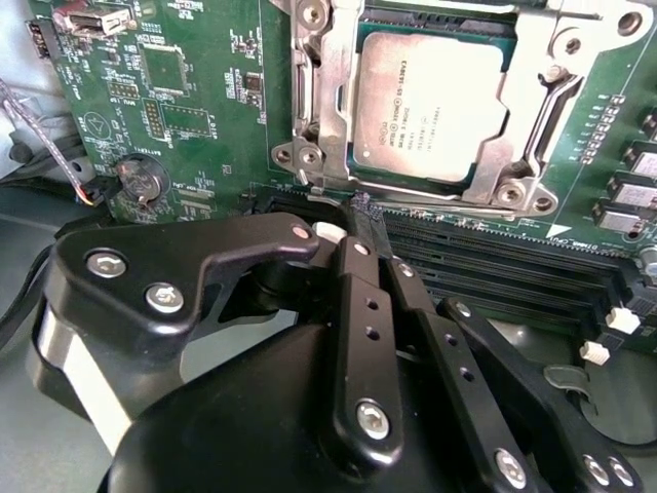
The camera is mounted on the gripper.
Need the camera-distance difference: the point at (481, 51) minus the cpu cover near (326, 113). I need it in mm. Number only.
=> -24
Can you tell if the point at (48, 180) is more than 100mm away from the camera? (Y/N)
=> Y
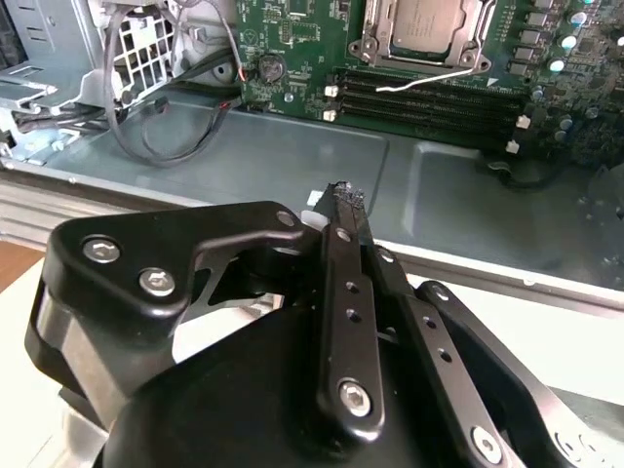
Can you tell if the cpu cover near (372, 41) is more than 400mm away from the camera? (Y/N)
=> N
